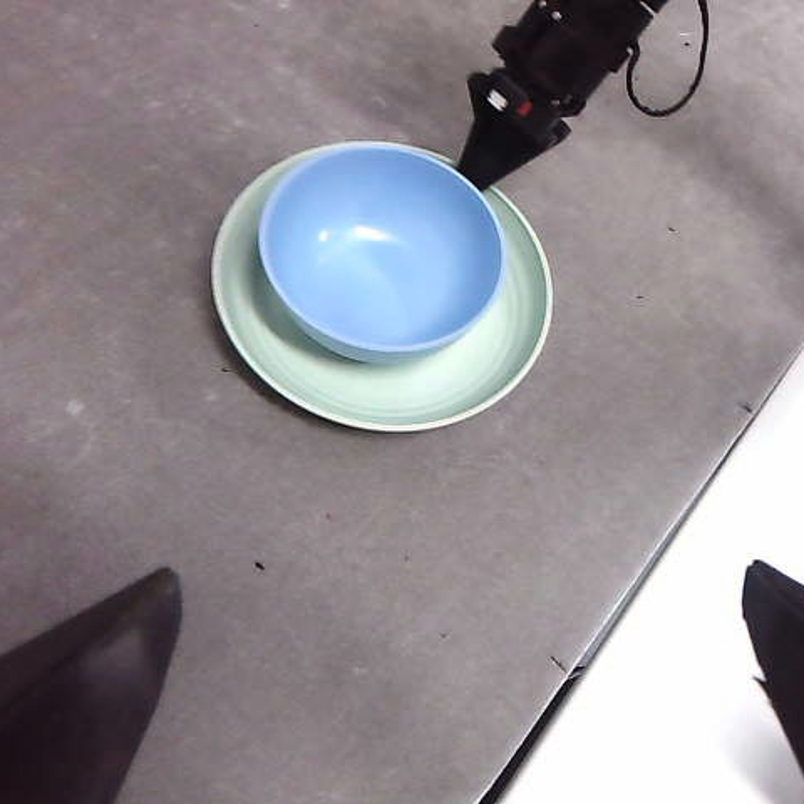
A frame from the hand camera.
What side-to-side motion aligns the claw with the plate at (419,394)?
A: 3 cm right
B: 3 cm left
B: 3 cm left
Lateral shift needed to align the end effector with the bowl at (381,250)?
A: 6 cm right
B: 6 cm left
B: 6 cm left
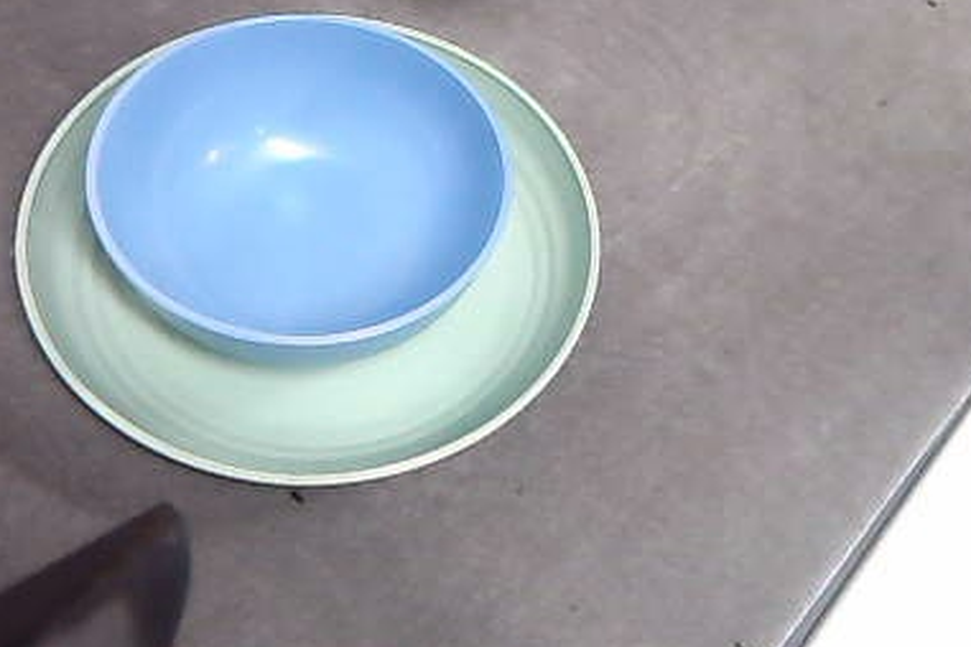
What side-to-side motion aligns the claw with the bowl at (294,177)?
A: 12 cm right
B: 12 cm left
B: 12 cm left
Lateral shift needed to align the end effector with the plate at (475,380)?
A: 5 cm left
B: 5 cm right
A: 5 cm left
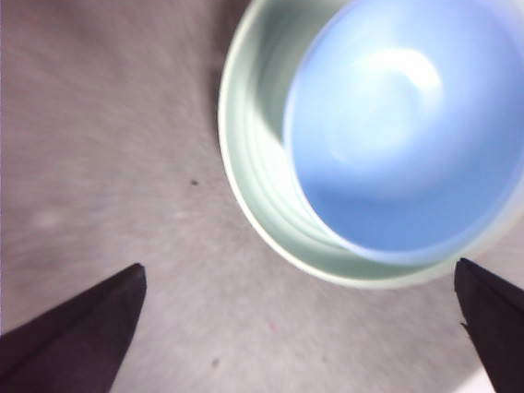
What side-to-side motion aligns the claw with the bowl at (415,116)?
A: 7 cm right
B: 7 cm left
A: 7 cm right
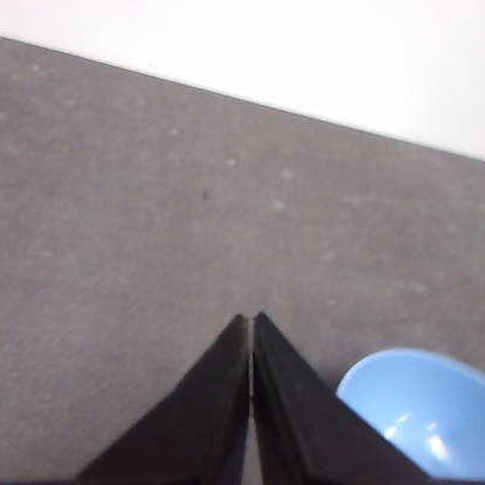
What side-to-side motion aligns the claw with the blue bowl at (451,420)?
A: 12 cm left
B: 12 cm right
B: 12 cm right
